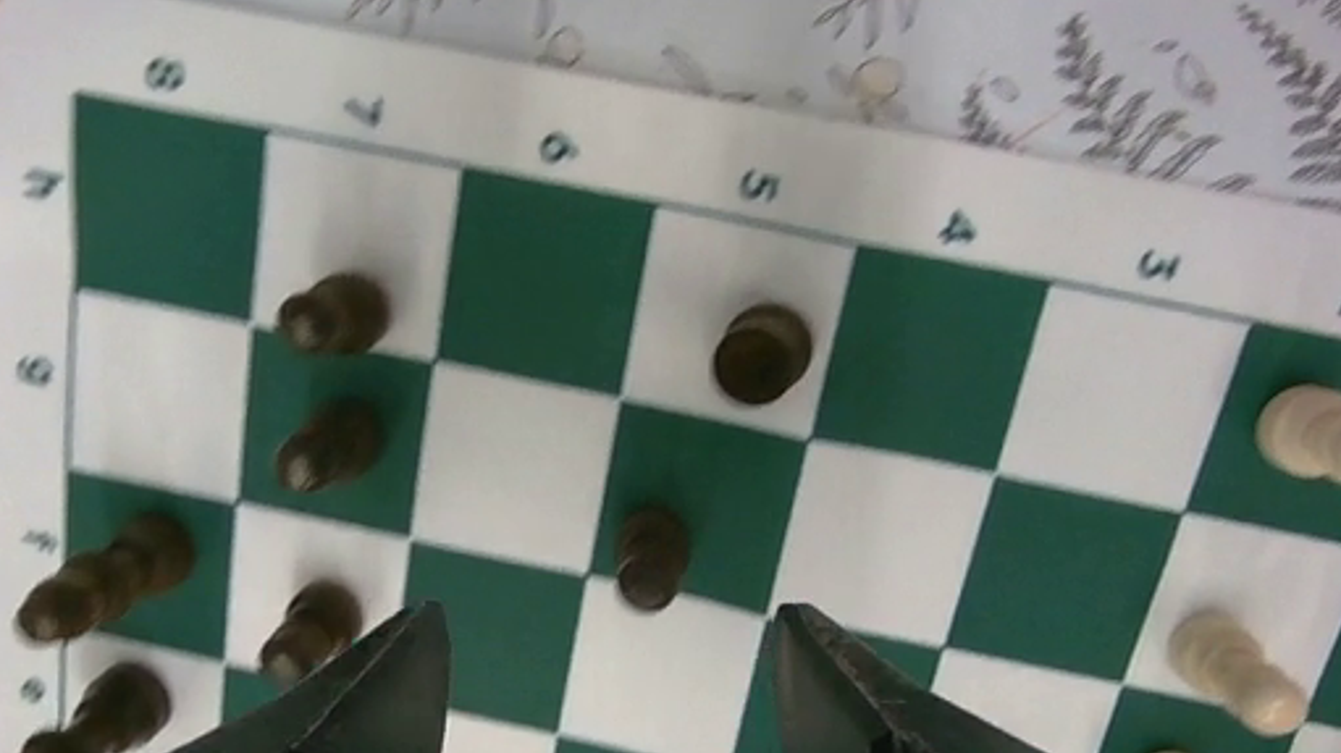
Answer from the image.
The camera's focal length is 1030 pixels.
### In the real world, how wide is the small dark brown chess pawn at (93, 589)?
approximately 0.013 meters

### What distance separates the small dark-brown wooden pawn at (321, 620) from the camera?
approximately 0.204 meters

